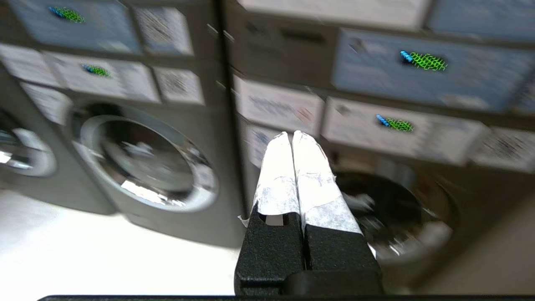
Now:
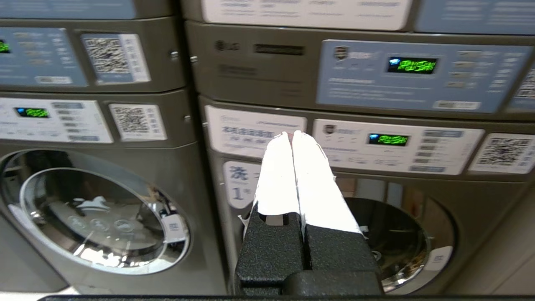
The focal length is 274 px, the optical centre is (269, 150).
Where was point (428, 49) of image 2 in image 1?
[437, 46]
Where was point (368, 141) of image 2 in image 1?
[376, 123]
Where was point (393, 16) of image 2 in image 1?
[408, 15]
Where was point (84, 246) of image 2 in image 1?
[132, 182]
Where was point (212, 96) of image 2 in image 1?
[241, 70]
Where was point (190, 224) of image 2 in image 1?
[217, 175]
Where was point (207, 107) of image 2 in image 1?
[237, 78]
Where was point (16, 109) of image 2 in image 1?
[80, 65]
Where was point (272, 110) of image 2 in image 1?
[292, 87]
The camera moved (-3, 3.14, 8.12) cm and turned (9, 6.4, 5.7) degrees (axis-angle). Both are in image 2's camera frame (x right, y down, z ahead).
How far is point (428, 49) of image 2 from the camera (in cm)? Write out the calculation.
Match in image 1: (437, 46)
Lens distortion: small
Corrected for the turn = (437, 46) rotated by (-9, -6.4, -5.7) degrees = (383, 84)
Shift in x = 383 - 428 = -45 px
Pixels from centre = 383 - 269 = 114 px
Depth = (focal length * move right - pixels from centre * move ahead) / shift = (274 * (-3) - 114 * 8.12) / (-45) = (-822 - 925.68) / (-45) = -1747.68 / (-45) = 38.8 cm
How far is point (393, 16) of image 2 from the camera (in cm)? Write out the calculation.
Match in image 1: (408, 15)
Lens distortion: small
Corrected for the turn = (408, 15) rotated by (-9, -6.4, -5.7) degrees = (354, 60)
Shift in y = 60 - 16 = 44 px
Pixels from centre = 60 - 150 = -90 px
Depth = (focal length * move down - pixels from centre * move ahead) / shift = (274 * 3.14 - (-90) * 8.12) / 44 = (860.36 - (-730.8)) / 44 = 1591.16 / 44 = 36.2 cm
